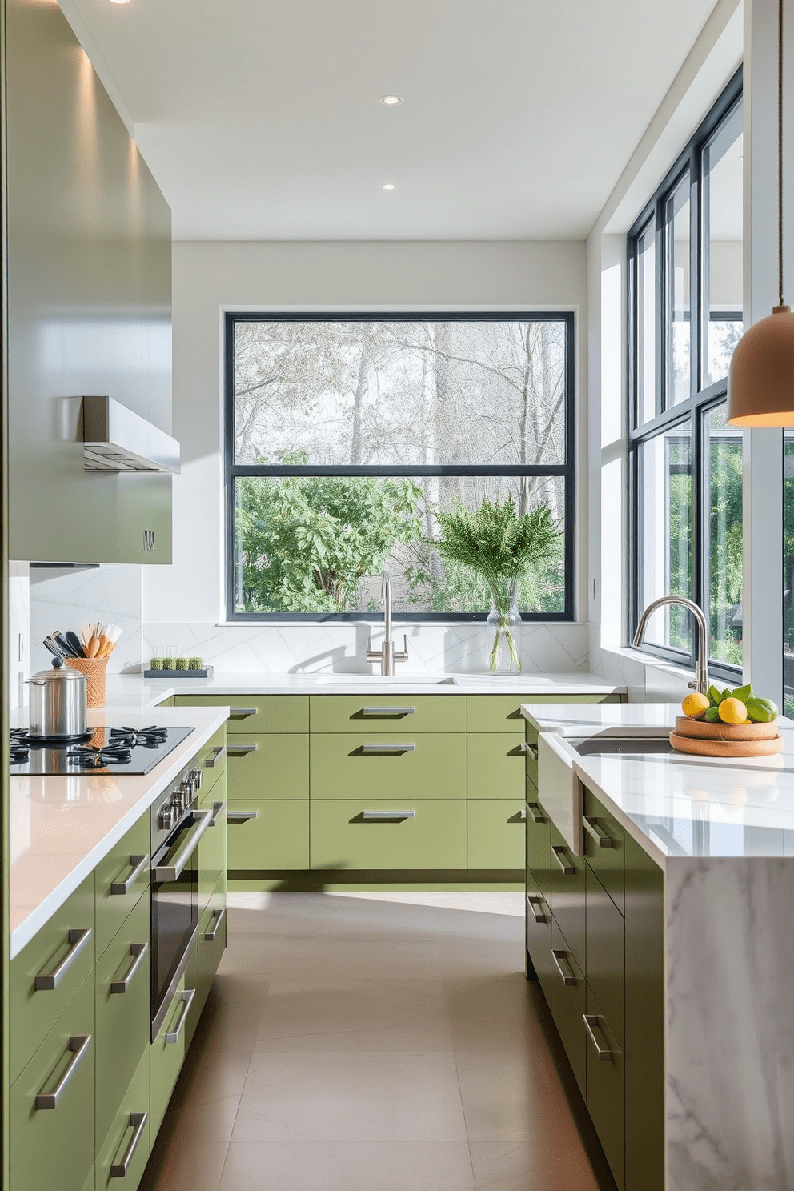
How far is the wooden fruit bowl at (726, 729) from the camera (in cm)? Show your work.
Opposite edges: (674, 726), (778, 733)
Actual size ≈ 23.9 cm
Apparent size = √((778 − 674)² + (733 − 726)²) = 104 px
Focal length ≈ 1000 px
Distance from the camera = focal length × actual size / apparent size = 1000 × 23.9 / 104 = 229.8 cm
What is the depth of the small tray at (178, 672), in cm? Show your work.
Opposite edges: (143, 674), (213, 671)
Actual size ≈ 30.8 cm
Apparent size = √((213 − 143)² + (674 − 671)²) = 70 px
Distance from the camera = focal length × actual size / apparent size = 1000 × 30.8 / 70 = 440.0 cm
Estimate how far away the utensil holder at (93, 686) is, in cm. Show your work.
Opposite edges: (88, 658), (88, 708)
Actual size ≈ 16.6 cm
Apparent size = 708 − 658 = 50 px
Distance from the camera = focal length × actual size / apparent size = 1000 × 16.6 / 50 = 332.0 cm
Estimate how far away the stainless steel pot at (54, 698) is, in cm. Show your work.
Opposite edges: (58, 657), (58, 738)
Actual size ≈ 21.0 cm
Apparent size = 738 − 657 = 81 px
Distance from the camera = focal length × actual size / apparent size = 1000 × 21.0 / 81 = 259.3 cm
